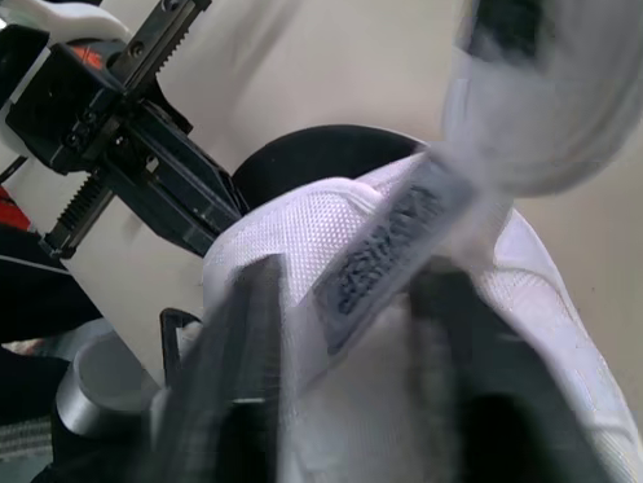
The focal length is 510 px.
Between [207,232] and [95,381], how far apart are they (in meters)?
0.277

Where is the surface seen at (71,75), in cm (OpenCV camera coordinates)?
(-8.4, -5.6, 16.6)

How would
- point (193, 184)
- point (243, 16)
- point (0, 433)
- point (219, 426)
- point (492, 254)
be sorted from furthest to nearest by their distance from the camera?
point (0, 433)
point (243, 16)
point (193, 184)
point (492, 254)
point (219, 426)

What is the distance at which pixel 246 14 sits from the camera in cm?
24.0

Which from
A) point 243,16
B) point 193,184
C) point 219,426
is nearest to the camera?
point 219,426

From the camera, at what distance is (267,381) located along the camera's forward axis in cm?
6.6

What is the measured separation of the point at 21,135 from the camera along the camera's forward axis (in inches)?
6.63

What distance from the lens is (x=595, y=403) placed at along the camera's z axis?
3.35 inches

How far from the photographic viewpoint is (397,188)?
0.082m

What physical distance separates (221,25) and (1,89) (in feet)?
0.429

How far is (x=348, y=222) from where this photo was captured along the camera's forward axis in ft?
0.380

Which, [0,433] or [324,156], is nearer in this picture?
[324,156]

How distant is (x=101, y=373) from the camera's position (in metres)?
0.393

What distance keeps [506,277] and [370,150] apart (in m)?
0.086

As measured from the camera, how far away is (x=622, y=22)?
69 millimetres

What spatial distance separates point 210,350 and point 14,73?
0.402ft

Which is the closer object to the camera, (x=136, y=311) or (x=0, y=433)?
(x=136, y=311)

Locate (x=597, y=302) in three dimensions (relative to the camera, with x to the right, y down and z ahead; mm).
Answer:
(74, 16, 137)

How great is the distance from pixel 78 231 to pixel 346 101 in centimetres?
12.0

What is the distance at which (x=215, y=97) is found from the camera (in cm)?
23.7

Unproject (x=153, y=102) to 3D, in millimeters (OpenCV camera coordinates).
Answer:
(-66, -54, 195)

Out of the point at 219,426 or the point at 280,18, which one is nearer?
the point at 219,426
